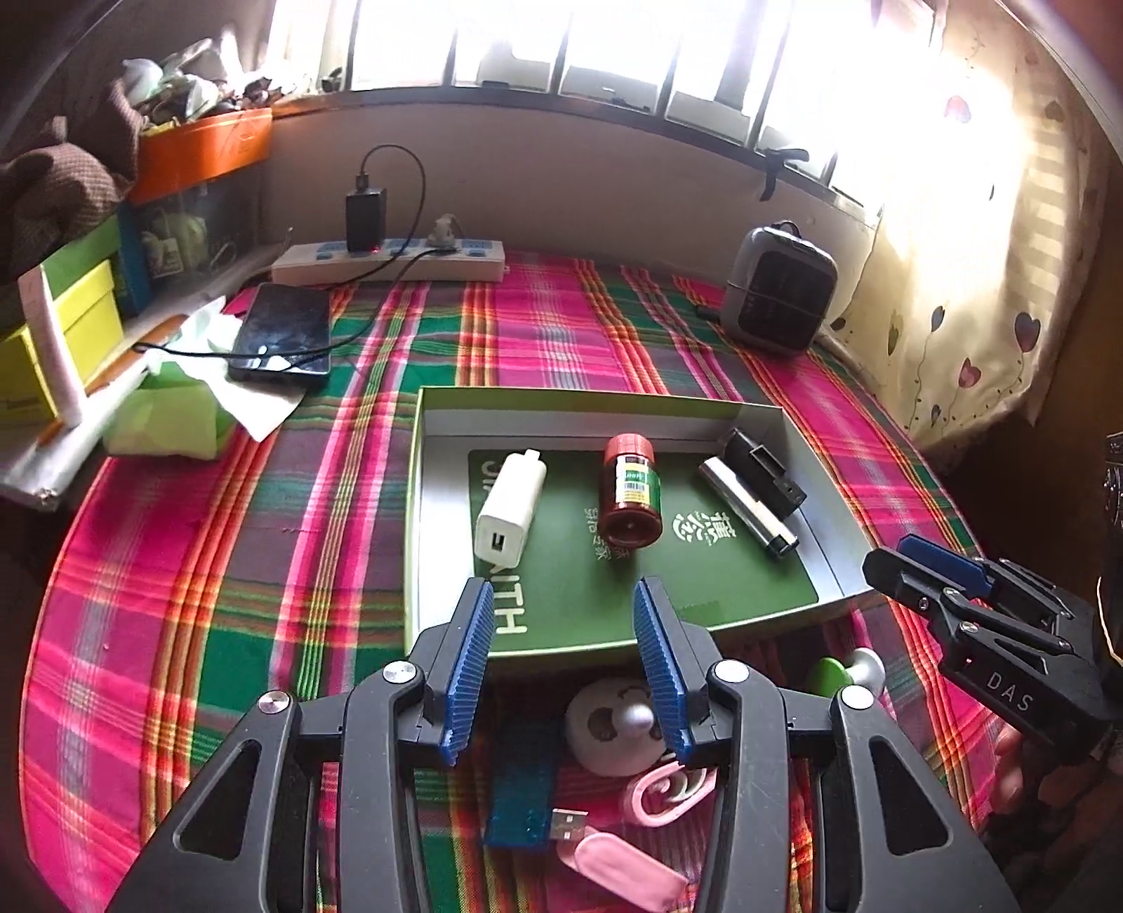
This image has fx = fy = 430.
Pushing the power strip to the pink clip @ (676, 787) moves it, in depth from the camera, closer
From the camera's view, relative to the pink clip, the white charger is on the left.
Judged by distance to the camera, the white charger versus the power strip is closer.
the on-screen vertical direction for getting the pink clip to the white charger is up
